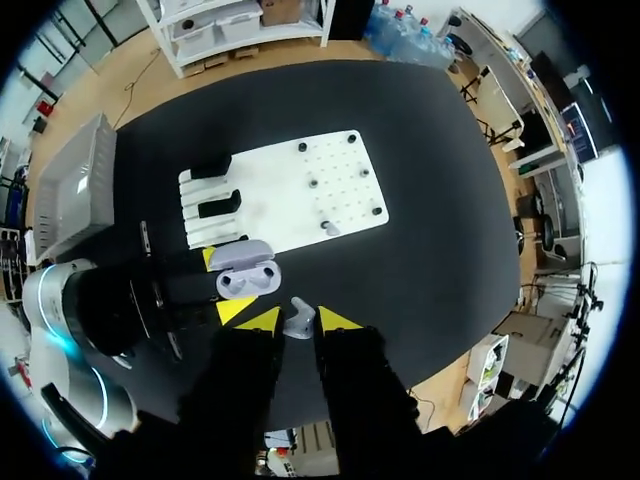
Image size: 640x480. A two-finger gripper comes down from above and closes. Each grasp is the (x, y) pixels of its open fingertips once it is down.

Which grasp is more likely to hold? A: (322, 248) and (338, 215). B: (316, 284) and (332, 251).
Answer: A

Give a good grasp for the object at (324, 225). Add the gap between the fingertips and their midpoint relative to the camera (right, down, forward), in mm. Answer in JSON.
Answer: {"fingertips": [[316, 234], [340, 224]], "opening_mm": 36, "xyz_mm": [28, -5, 285]}

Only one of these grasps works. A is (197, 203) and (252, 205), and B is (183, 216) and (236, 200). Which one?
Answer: A

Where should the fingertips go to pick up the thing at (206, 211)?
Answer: [[196, 218], [253, 202]]

